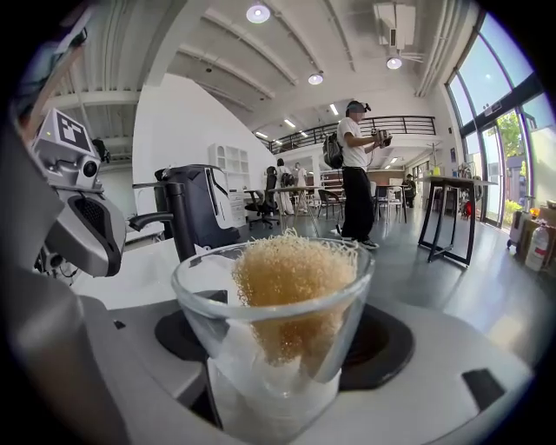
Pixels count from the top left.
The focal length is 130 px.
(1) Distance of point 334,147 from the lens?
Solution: I'd say 50.2 in.
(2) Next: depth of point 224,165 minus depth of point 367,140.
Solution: 66.4 in more distance.
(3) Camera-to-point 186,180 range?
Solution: Looks like 46.3 in.
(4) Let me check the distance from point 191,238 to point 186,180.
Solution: Around 51.6 in, point to point.
